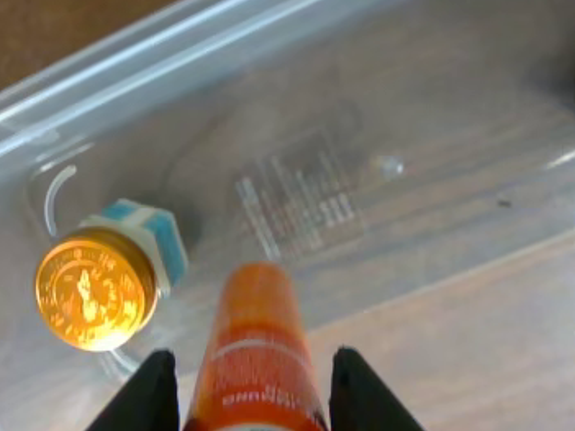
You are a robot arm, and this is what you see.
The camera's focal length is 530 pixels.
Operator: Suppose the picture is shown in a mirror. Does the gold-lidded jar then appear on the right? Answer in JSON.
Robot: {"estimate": "yes"}
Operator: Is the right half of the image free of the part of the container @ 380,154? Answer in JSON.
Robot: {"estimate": "no"}
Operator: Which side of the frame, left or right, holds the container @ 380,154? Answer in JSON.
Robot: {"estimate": "right"}
